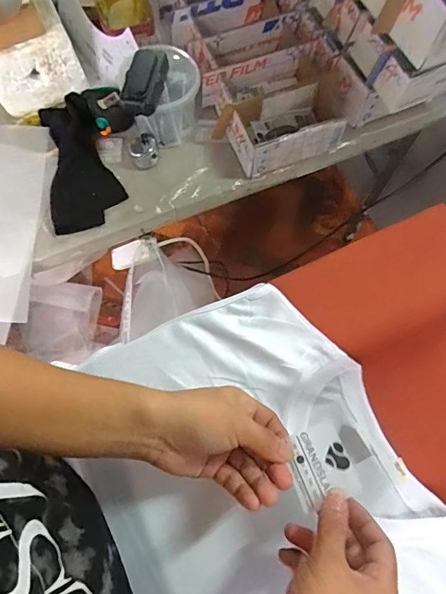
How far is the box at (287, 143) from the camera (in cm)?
64.8
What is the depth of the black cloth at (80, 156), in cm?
65.9
